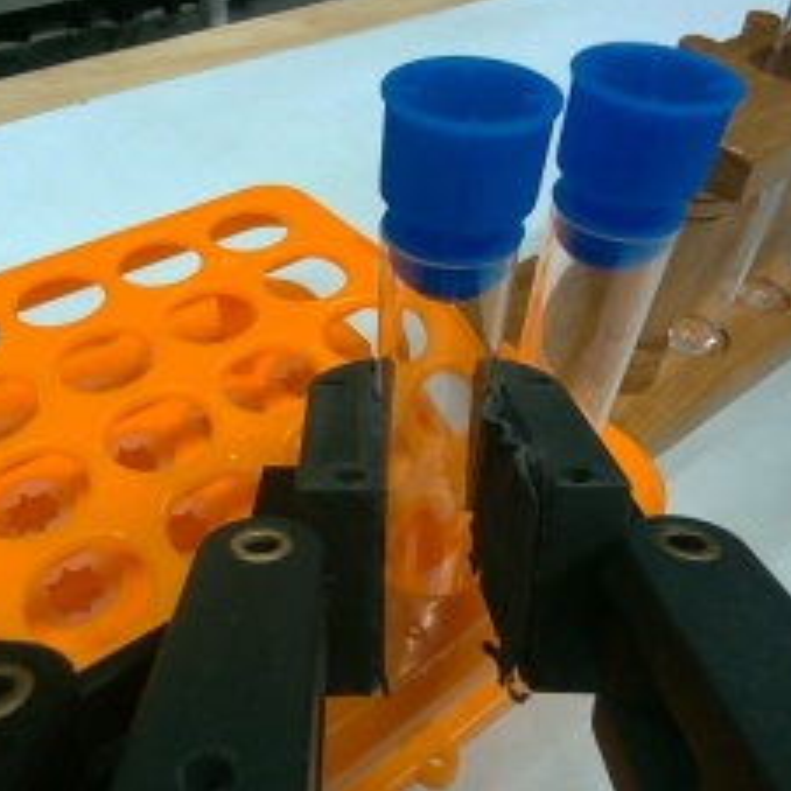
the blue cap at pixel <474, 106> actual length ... 1.9 cm
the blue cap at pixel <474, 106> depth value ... 6.3 cm
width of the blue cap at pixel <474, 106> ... 1.3 cm
